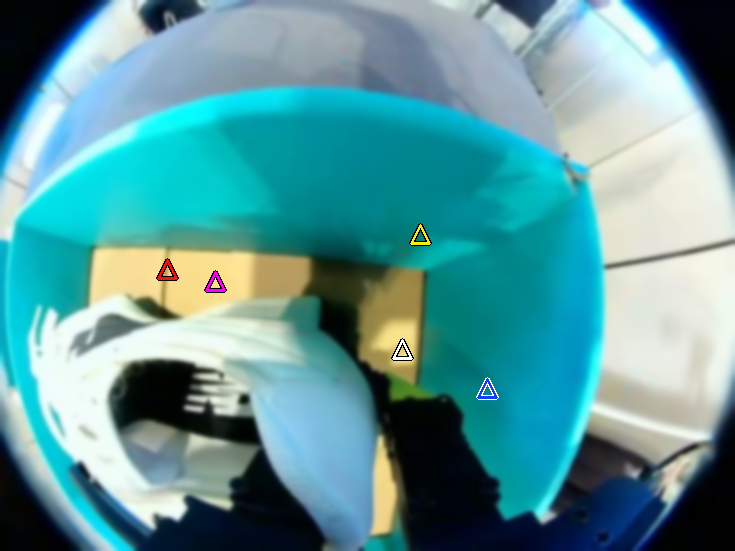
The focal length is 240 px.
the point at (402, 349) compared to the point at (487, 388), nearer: the point at (487, 388)
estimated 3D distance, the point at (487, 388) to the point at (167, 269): 234mm
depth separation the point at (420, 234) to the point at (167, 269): 50mm
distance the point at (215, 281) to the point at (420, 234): 150mm
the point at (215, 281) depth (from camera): 158mm
